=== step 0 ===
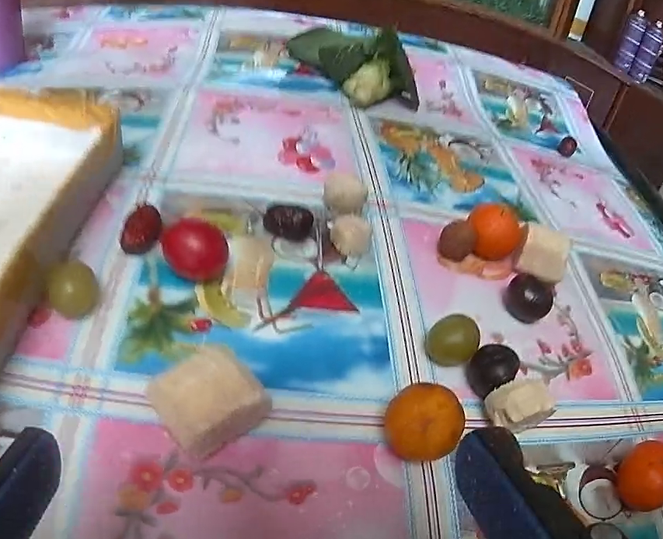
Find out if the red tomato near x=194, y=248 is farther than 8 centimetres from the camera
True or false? true
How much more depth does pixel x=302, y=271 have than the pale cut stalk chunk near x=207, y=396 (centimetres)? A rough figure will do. 10 centimetres
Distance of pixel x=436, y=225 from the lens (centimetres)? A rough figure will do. 30 centimetres
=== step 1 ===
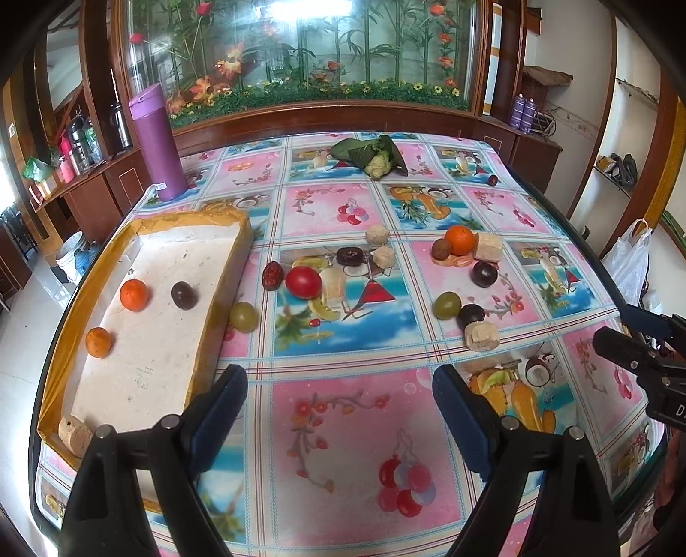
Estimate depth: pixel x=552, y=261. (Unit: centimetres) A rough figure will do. 28 centimetres
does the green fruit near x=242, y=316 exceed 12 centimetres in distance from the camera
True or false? true
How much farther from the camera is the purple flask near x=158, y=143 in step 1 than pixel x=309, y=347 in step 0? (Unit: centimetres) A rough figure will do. 10 centimetres
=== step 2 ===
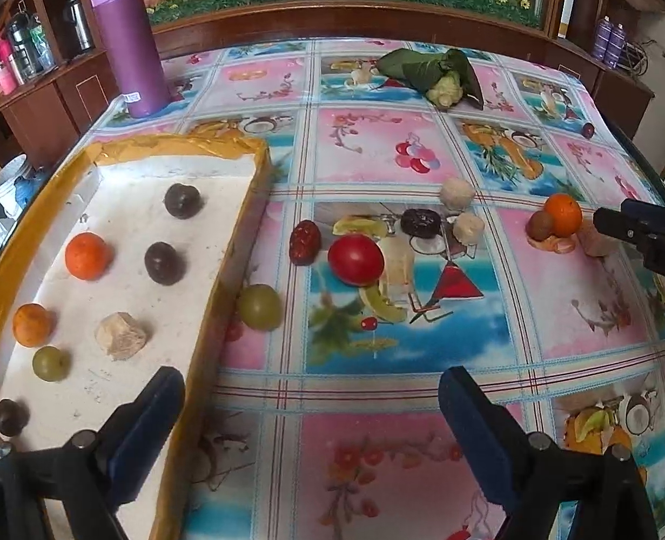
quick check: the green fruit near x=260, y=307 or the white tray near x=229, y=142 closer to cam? the green fruit
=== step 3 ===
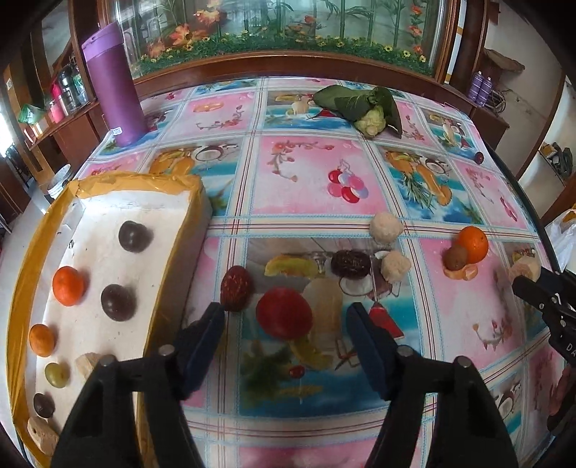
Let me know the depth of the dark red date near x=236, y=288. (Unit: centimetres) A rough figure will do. 13 centimetres
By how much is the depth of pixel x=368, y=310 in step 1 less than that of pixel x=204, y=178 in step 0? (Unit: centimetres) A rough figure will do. 5 centimetres
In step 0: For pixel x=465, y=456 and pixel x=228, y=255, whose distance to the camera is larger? pixel x=228, y=255
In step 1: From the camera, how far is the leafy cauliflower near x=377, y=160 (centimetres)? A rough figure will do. 37 centimetres
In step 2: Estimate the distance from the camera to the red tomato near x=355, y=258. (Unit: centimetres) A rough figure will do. 18 centimetres
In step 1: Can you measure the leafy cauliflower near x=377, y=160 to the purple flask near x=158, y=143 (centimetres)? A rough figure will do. 37 centimetres
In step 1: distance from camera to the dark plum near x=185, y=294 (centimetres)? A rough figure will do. 22 centimetres
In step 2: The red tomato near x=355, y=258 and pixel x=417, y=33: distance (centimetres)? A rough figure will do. 118 centimetres
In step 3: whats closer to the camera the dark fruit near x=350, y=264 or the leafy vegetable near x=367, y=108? the dark fruit
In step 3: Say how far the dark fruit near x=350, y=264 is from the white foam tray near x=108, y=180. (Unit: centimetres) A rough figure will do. 22 centimetres
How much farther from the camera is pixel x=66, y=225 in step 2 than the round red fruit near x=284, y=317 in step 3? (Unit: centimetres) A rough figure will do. 11 centimetres
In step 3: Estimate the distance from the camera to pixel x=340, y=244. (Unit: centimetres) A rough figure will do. 16 centimetres
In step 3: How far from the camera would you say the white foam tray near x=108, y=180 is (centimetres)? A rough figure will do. 15 centimetres
